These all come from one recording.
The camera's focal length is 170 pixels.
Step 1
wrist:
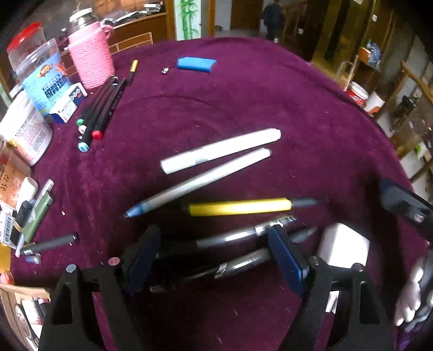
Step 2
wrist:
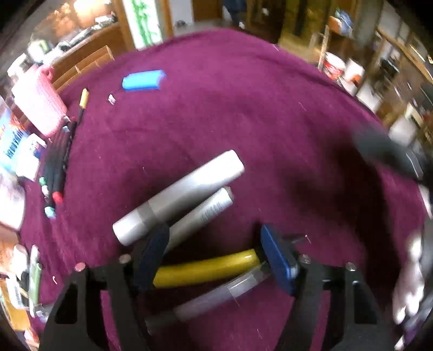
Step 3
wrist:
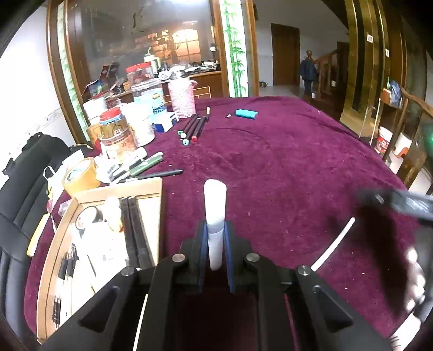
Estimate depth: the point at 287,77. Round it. About 3.91 m.
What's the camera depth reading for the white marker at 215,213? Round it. The white marker at 215,213 sits about 0.11 m away.
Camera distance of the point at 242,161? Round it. Close to 0.33 m.
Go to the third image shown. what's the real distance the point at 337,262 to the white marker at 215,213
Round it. About 0.19 m apart.
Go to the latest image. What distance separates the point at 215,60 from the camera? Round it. 1.06 m.
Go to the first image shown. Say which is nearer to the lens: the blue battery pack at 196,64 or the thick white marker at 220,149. The thick white marker is nearer the lens.
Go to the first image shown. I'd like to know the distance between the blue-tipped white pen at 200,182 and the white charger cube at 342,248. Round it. Somewhere around 0.14 m.
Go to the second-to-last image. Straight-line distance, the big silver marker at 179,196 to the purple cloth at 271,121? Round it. I'd say 0.13 m.
